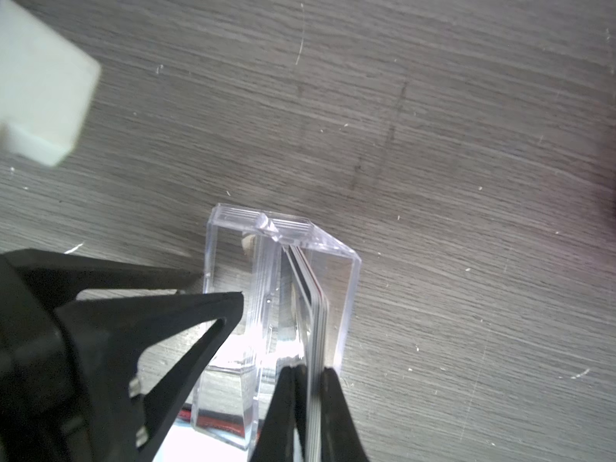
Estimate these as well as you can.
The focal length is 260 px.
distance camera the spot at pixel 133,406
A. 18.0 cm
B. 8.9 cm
B
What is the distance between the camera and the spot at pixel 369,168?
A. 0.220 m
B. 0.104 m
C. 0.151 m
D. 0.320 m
C
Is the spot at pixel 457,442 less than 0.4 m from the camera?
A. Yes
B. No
A
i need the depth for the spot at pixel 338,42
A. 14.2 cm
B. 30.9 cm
A
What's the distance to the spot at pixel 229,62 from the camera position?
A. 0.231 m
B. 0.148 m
B
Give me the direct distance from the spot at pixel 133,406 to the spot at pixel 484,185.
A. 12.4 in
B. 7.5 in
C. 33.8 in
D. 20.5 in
B
